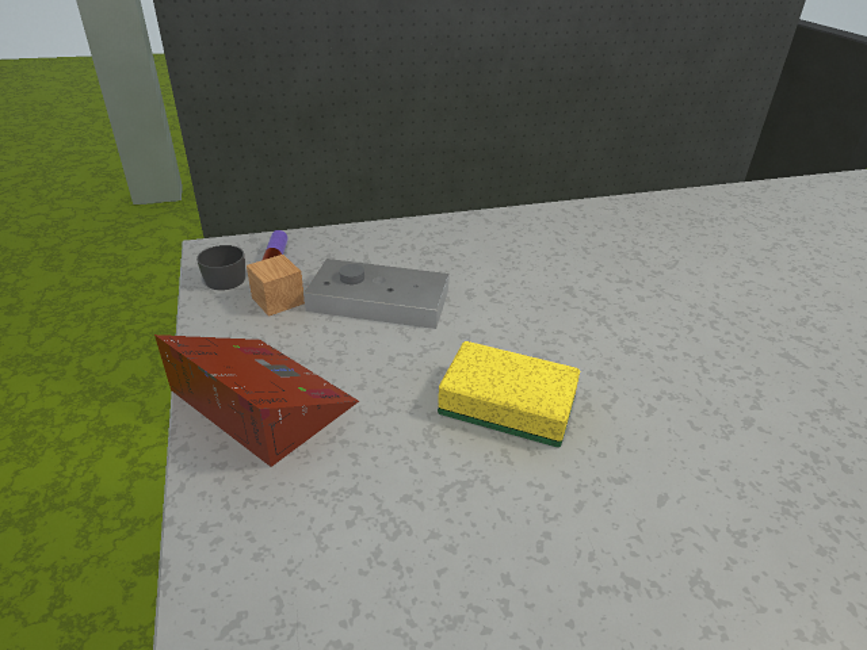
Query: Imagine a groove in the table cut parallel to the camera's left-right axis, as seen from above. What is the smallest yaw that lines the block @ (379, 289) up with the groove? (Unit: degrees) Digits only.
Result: 11
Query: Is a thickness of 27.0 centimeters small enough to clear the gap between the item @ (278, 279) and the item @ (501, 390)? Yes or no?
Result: No.
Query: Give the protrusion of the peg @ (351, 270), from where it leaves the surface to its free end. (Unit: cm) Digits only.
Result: 0.9
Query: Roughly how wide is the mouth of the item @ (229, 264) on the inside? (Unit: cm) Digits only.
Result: 4.2
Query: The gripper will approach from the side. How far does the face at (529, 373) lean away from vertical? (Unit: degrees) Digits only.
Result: 90
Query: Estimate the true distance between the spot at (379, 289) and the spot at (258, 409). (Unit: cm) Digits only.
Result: 21.1
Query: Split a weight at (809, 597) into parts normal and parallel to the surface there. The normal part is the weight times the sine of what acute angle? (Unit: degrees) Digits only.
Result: 90
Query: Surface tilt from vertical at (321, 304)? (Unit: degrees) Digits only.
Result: 0
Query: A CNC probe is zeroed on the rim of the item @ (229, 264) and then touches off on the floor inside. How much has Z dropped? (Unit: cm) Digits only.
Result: 2.6
